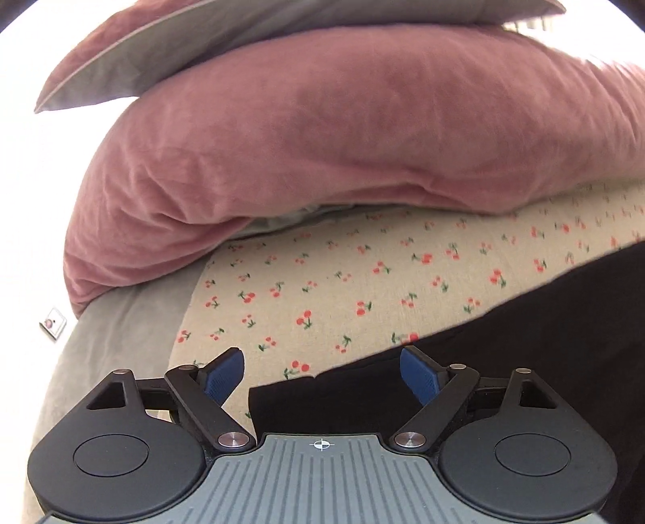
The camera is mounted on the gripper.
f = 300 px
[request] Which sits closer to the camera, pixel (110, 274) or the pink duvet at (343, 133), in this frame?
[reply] The pink duvet at (343, 133).
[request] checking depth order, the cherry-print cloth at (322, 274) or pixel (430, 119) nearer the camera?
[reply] Pixel (430, 119).
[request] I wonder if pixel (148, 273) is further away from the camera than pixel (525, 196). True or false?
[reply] True.
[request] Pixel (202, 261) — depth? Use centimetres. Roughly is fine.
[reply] 32 centimeters.
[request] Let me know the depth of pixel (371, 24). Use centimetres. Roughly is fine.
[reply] 24 centimeters.
